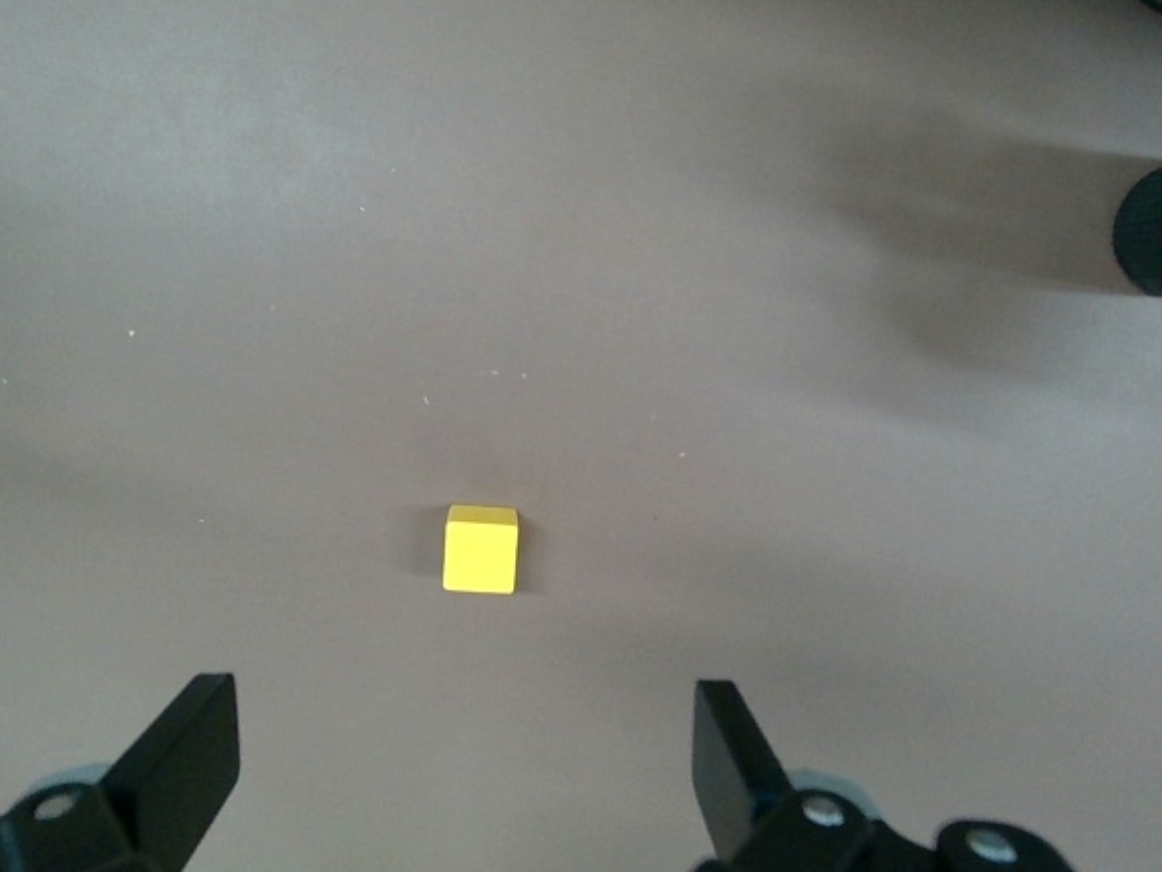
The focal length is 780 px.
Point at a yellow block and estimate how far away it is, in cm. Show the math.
Position in the image: (482, 534)
Endpoints: (478, 590), (483, 506)
Size in pixels = √((483 − 478)² + (590 − 506)²) = 84 px
Physical size ≈ 6.1 cm
Distance = focal length × physical size / size in pixels = 780 × 6.1 / 84 = 56.6 cm
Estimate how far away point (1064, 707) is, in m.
0.606
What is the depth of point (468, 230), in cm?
54.9
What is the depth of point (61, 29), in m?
0.527
